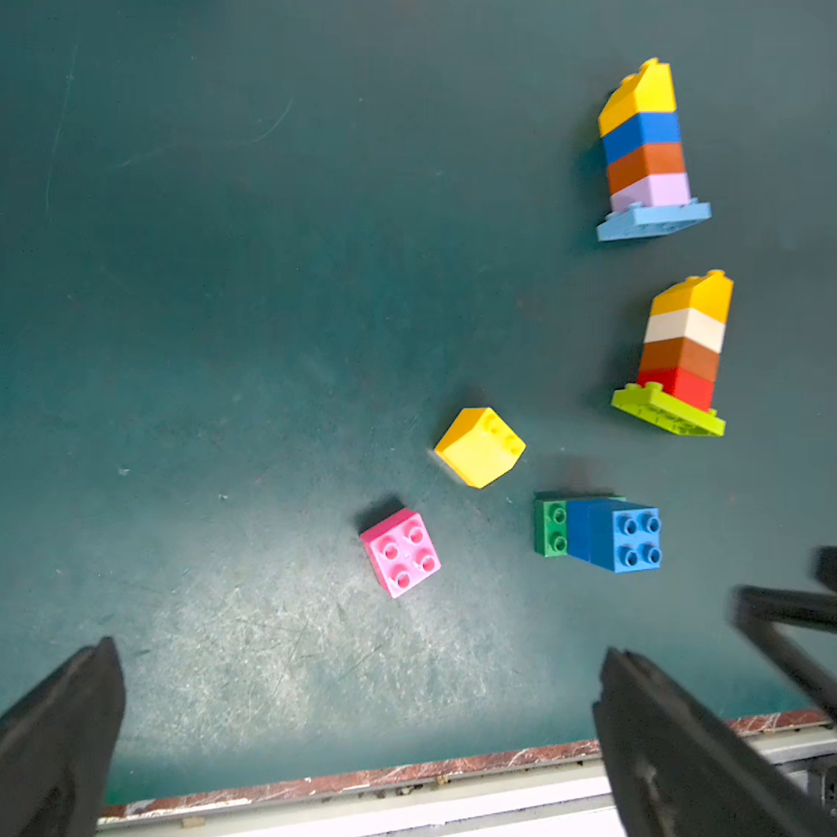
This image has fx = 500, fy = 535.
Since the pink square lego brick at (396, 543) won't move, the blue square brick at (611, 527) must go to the left in the image to meet it.
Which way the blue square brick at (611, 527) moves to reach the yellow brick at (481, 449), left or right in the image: left.
